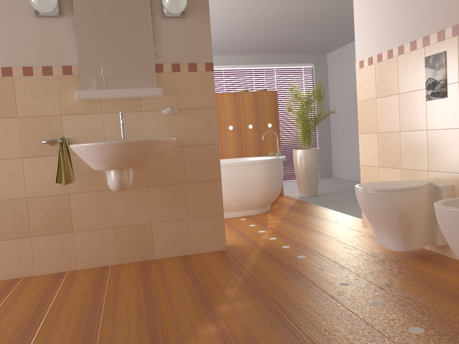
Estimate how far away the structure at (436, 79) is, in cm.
247.0
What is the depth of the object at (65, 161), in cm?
253.8
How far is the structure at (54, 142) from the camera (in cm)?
251.9
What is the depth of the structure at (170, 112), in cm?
280.0
